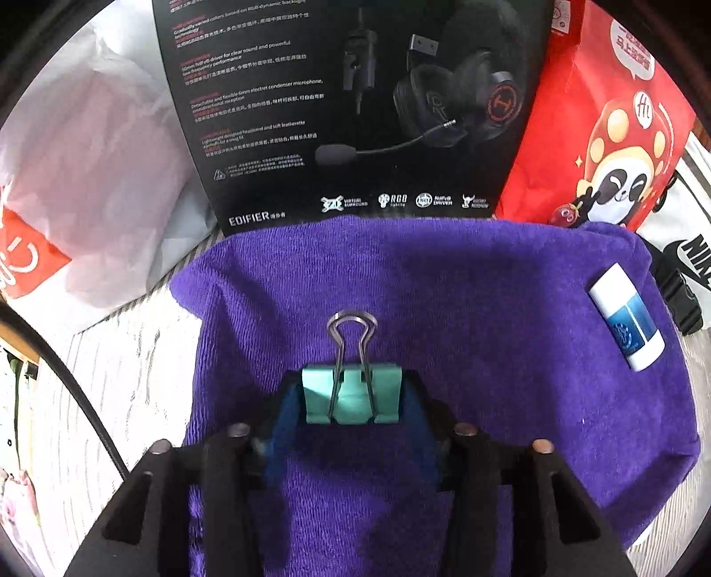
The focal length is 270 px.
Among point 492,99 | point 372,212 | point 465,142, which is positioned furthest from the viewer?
point 372,212

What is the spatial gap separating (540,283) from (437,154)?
0.350 feet

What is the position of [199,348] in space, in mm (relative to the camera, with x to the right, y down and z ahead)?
(-64, 17, 102)

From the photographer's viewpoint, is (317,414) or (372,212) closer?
(317,414)

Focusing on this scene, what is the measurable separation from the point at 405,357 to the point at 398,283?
39 millimetres

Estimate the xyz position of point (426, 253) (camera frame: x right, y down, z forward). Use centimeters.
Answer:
(4.0, -2.9, 13.8)

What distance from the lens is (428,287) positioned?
0.470ft

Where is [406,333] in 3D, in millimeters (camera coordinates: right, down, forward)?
(29, 13, 137)

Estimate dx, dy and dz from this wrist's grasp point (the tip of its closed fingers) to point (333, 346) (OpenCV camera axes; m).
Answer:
(-0.008, -0.016, 0.004)

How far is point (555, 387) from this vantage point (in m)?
0.12

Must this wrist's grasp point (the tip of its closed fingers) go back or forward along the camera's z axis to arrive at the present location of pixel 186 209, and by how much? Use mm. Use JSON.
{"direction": "forward", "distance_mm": 21}

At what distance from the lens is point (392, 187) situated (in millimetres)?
161

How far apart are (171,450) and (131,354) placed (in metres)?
0.12

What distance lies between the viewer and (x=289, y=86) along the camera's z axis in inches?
3.86

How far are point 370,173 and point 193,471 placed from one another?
0.557ft

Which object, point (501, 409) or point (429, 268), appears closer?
point (501, 409)

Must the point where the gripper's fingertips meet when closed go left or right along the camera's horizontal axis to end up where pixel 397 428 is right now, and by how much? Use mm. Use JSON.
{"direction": "right", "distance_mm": 21}

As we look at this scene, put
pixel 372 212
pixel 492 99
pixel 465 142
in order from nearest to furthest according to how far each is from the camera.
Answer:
pixel 492 99, pixel 465 142, pixel 372 212

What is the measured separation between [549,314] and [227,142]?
0.22 meters

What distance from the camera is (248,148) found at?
0.12m

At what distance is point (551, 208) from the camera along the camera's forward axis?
154mm

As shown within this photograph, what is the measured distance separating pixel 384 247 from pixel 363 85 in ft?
0.29

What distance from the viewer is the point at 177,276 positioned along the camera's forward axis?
0.12 metres

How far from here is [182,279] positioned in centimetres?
12.1

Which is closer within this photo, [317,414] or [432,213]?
[317,414]

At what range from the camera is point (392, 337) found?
136 millimetres

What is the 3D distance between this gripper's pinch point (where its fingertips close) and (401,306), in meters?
0.05
